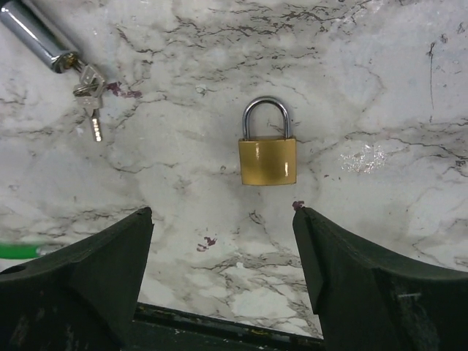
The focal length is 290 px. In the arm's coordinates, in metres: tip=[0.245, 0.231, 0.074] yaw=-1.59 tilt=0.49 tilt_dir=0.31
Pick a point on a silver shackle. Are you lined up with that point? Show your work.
Silver shackle: at (260, 100)
Spot straight below the gripper: (240, 178)
Gap right in the picture ≈ 0.012 m
Gap up in the picture ≈ 0.050 m
Picture right, in the arm's axes = (cos(yaw), sin(yaw)) = (cos(-1.59), sin(-1.59)) = (-0.019, -1.000)
Picture up, in the arm's axes = (-sin(yaw), cos(yaw)) = (1.000, -0.019)
Move = gap right × picture right + gap up × picture up = 0.012 × (-0.019, -1.000) + 0.050 × (1.000, -0.019) = (0.050, -0.013) m
Goal = tip + move = (0.245, 0.231) + (0.050, -0.013) = (0.295, 0.218) m
Distance to move = √(0.050² + (-0.013)²) = 0.052 m
Lined up (within 0.02 m)? 0.052 ≥ 0.02, so no
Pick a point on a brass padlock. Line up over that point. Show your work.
Brass padlock: at (267, 156)
Spot straight below the gripper: (240, 178)
Gap right in the picture ≈ 0.018 m
Gap up in the picture ≈ 0.017 m
Picture right, in the arm's axes = (cos(yaw), sin(yaw)) = (cos(-1.59), sin(-1.59)) = (-0.019, -1.000)
Picture up, in the arm's axes = (-sin(yaw), cos(yaw)) = (1.000, -0.019)
Move = gap right × picture right + gap up × picture up = 0.018 × (-0.019, -1.000) + 0.017 × (1.000, -0.019) = (0.017, -0.018) m
Goal = tip + move = (0.245, 0.231) + (0.017, -0.018) = (0.262, 0.213) m
Distance to move = √(0.017² + (-0.018)²) = 0.025 m
Lined up before the move (within 0.02 m)? 0.025 ≥ 0.02, so no
